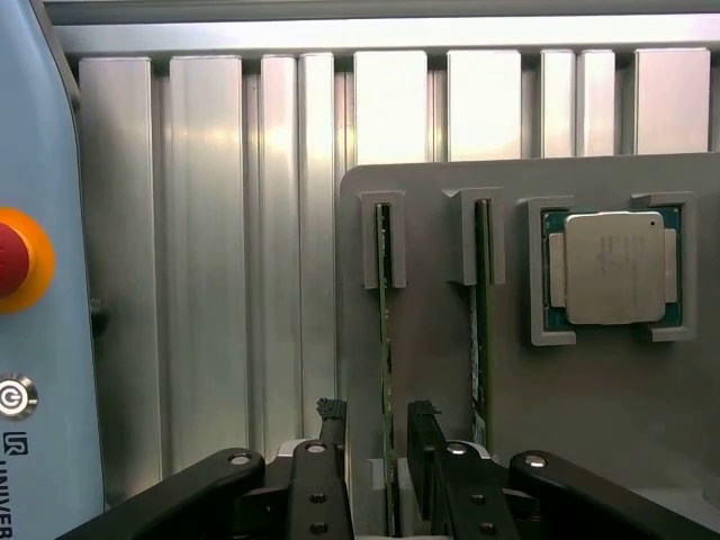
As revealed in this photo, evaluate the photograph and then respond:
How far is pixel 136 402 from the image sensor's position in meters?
0.19

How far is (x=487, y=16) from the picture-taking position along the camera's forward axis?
0.618ft

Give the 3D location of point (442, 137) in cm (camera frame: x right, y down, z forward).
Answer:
(3.6, -5.9, 19.0)

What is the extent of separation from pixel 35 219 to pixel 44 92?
0.04 meters

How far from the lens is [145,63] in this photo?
187 millimetres

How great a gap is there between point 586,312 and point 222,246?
0.15 metres

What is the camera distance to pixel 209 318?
19.2cm

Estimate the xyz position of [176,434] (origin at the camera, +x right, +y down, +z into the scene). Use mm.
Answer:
(-81, 70, 194)

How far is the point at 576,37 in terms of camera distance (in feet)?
0.61

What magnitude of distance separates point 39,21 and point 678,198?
247mm

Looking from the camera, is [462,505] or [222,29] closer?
[462,505]

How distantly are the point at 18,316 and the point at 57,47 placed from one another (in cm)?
10.2

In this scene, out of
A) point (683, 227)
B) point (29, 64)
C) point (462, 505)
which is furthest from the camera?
point (683, 227)

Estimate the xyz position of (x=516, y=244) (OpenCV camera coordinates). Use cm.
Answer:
(6.5, -1.2, 18.1)

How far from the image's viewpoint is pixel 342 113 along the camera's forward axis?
0.627ft

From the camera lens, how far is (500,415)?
0.18m

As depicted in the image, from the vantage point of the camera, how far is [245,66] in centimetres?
19.1

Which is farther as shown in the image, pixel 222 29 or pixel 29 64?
pixel 222 29

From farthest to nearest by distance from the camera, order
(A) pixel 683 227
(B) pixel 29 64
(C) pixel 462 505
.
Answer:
(A) pixel 683 227 → (B) pixel 29 64 → (C) pixel 462 505

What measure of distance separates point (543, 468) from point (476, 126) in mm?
140

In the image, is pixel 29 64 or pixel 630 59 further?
pixel 630 59

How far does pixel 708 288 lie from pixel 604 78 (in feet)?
0.32

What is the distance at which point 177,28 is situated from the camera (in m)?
0.19
